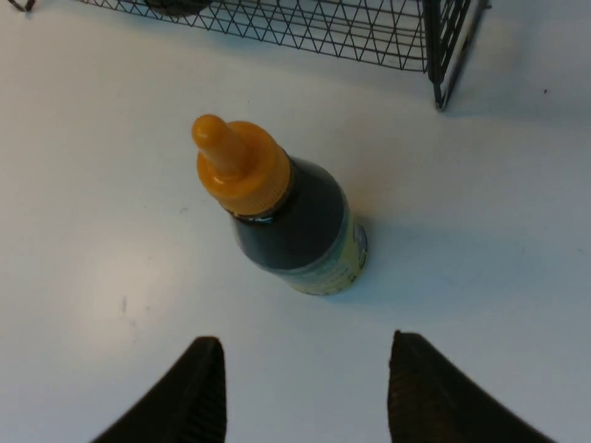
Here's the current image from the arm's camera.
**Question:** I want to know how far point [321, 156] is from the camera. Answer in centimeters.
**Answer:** 38.8 centimetres

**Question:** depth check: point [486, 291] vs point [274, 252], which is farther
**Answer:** point [486, 291]

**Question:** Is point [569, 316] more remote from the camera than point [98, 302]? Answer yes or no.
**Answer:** no

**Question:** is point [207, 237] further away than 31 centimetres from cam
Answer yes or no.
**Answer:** yes

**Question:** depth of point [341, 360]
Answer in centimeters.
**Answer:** 34.2 centimetres

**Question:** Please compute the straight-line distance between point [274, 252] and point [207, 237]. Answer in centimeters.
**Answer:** 14.8 centimetres

